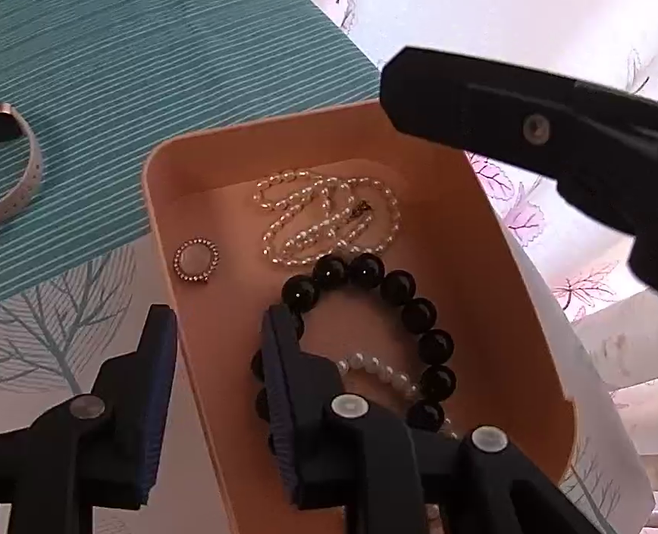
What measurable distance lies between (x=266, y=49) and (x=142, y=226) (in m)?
0.124

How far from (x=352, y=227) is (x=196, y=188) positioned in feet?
0.237

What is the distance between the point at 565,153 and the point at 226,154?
0.136 meters

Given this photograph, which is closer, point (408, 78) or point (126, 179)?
point (408, 78)

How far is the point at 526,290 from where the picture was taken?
0.172 m

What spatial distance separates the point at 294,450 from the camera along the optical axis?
0.252 ft

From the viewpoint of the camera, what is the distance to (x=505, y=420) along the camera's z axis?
0.194 m

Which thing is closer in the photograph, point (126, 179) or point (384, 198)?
point (126, 179)

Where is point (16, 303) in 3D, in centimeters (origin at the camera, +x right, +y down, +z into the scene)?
(-12.9, 2.0, 16.4)

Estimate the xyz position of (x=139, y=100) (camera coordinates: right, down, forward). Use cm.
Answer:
(-9.3, -8.3, 20.8)

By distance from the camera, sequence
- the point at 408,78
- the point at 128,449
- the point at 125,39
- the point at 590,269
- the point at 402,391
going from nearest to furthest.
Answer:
the point at 128,449
the point at 408,78
the point at 402,391
the point at 125,39
the point at 590,269

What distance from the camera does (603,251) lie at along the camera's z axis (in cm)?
28.5

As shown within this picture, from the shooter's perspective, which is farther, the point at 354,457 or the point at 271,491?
the point at 271,491

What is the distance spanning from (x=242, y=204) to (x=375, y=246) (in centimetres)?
6.3

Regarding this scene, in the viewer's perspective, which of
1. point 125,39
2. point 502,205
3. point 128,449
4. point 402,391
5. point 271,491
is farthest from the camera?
point 502,205

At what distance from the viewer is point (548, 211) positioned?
303 millimetres

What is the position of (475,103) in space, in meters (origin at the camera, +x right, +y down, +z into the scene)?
(0.029, -0.029, 0.081)

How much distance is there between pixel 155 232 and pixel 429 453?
10.8cm

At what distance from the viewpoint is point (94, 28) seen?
21.4 cm

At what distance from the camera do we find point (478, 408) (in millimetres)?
199

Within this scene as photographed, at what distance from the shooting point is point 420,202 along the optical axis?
0.219m

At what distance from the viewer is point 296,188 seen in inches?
8.25

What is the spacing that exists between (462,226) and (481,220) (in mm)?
14
